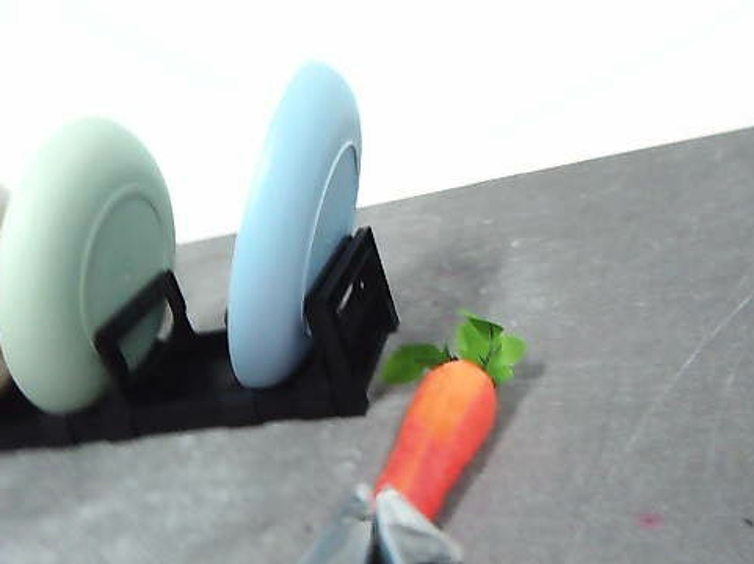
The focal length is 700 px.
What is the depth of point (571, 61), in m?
0.676
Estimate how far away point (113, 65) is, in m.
0.761
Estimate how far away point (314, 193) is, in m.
0.370
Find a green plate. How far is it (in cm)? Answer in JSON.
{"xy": [74, 259], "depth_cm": 40.6}
